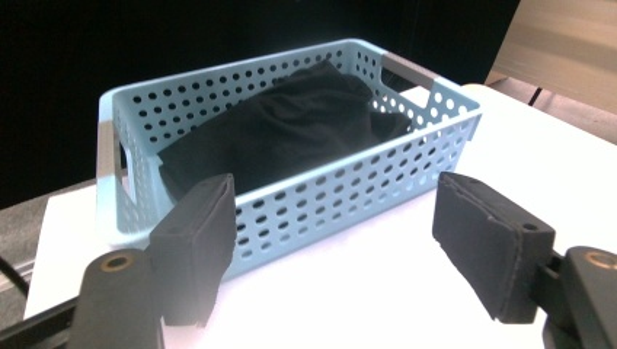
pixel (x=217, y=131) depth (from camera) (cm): 34.5
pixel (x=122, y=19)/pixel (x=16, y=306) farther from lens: pixel (x=16, y=306)
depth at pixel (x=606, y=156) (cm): 35.4
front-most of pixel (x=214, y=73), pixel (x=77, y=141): pixel (x=214, y=73)
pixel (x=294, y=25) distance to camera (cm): 97.6
